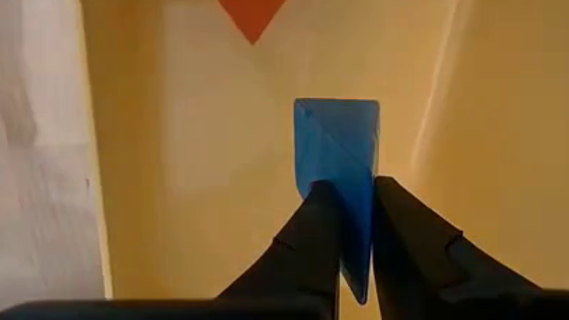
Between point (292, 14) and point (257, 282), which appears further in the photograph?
point (292, 14)

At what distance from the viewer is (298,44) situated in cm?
21.0

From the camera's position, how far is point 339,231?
8.0 centimetres

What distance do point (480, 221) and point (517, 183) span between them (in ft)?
0.101

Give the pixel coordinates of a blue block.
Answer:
[339,153]

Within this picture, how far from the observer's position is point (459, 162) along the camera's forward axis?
0.782 feet

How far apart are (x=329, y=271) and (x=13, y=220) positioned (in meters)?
0.211

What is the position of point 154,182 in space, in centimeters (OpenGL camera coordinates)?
(-6.6, -1.1, -23.3)

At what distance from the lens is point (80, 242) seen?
24.2 cm

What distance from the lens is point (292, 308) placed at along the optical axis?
3.6cm

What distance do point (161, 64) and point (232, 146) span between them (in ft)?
0.182

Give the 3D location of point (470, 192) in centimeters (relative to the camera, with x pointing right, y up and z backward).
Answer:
(9.5, -1.6, -23.0)

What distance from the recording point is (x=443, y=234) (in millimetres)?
74

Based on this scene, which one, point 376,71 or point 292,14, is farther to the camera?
point 376,71

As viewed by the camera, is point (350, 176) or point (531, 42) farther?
point (531, 42)

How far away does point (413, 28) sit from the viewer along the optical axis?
0.220 m

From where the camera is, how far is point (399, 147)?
259 millimetres

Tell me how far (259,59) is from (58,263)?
0.499 feet
